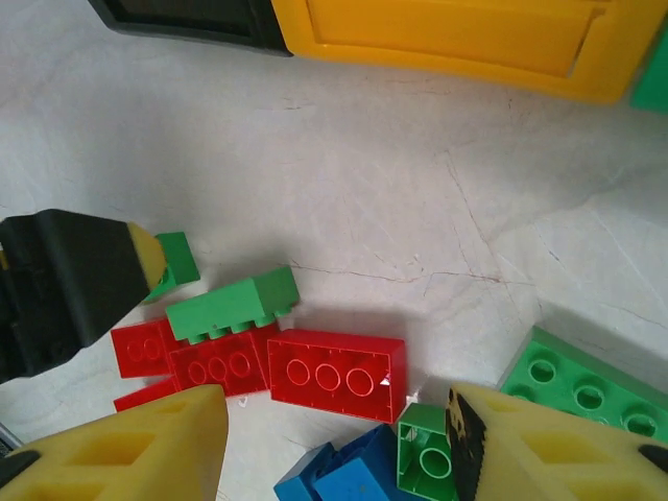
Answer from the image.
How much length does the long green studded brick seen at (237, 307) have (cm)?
6.9 cm.

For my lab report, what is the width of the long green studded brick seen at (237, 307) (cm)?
2.4 cm.

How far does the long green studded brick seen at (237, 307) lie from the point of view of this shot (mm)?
196 mm.

